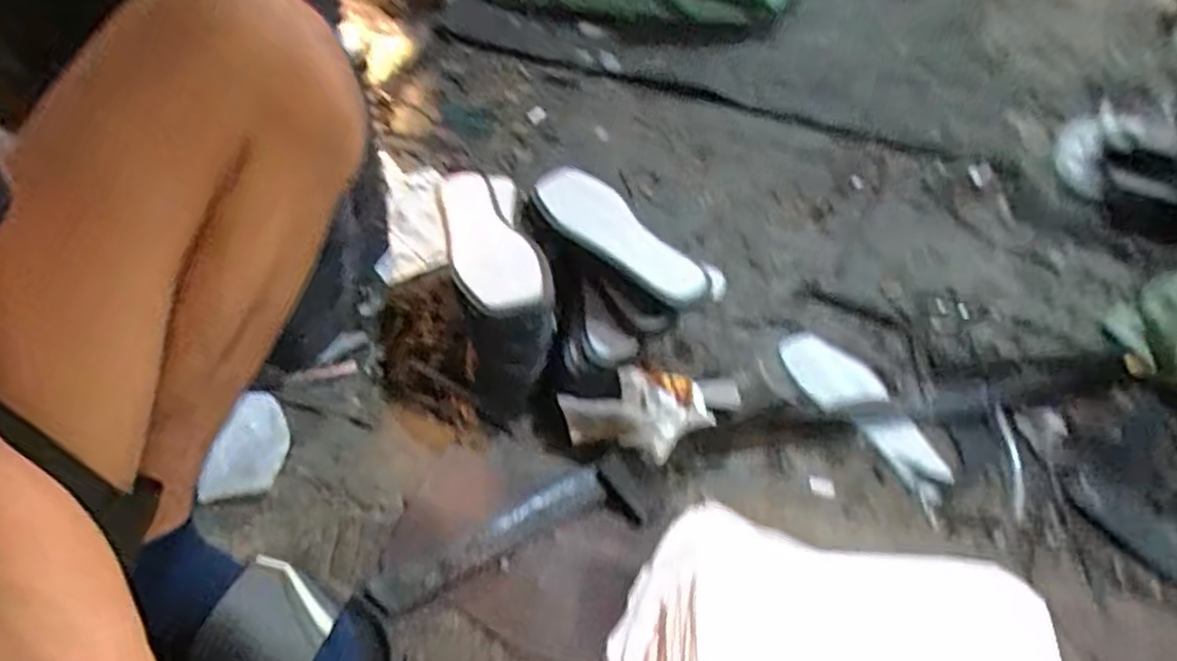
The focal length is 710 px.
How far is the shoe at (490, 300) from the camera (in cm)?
82.3
